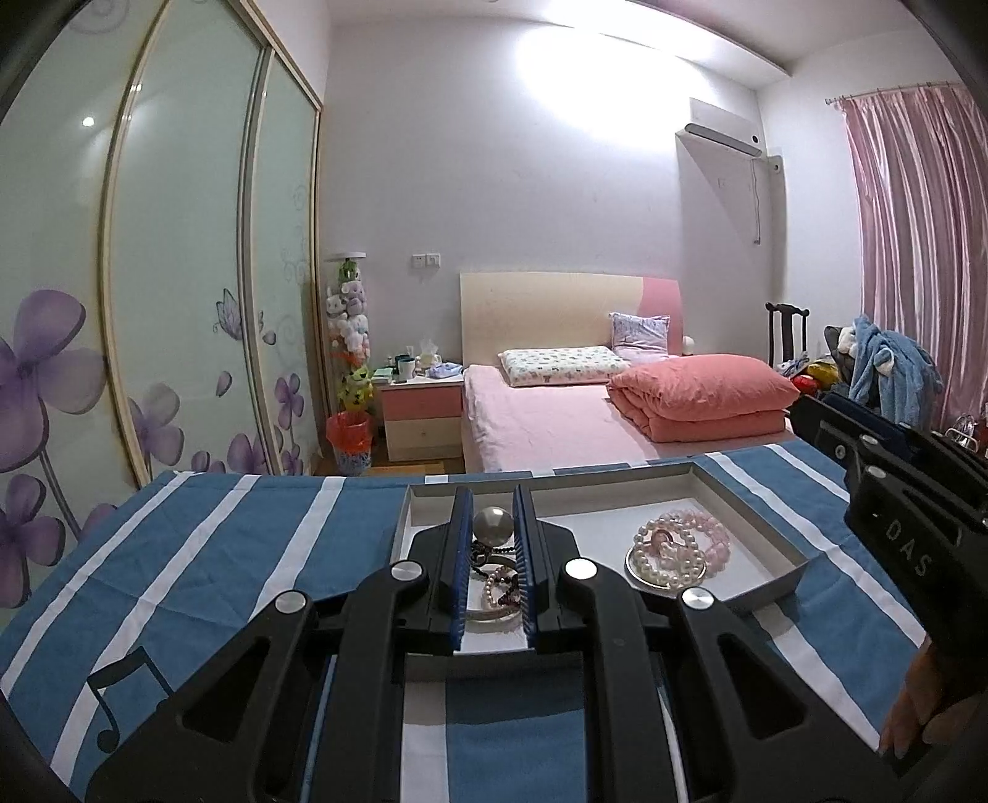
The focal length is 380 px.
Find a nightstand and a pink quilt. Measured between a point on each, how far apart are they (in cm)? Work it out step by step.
Nightstand: at (420, 411), depth ≈ 200.6 cm
Pink quilt: at (519, 427), depth ≈ 139.7 cm
Difference across the image ≈ 48.5 cm
Depth difference = 200.6 − 139.7 = 60.9 cm
Straight-line distance = √(difference across the image² + depth difference²) = √(48.5² + 60.9²) = 77.9 cm
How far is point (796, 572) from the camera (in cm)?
20.2
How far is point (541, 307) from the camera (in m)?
2.210
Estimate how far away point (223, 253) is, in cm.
106.2
